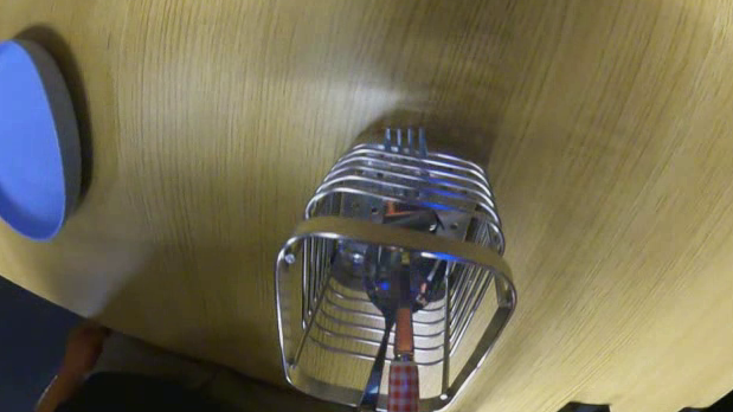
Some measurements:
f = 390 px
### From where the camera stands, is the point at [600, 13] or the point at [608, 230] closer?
point at [600, 13]

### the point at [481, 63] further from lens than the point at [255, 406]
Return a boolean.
false

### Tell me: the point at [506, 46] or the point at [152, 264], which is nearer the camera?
point at [506, 46]

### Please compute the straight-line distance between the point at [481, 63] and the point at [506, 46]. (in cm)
1.5

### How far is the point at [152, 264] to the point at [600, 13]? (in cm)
34.5

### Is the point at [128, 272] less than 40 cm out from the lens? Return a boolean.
true

